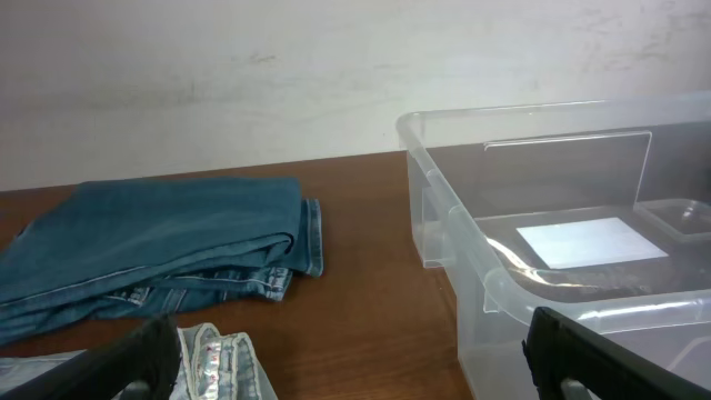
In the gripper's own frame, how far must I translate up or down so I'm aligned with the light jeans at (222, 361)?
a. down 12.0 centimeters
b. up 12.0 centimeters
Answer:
a
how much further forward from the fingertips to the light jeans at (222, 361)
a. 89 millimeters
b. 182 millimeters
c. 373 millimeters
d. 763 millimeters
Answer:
a
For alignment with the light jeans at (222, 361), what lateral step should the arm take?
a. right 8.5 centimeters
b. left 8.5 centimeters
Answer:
b
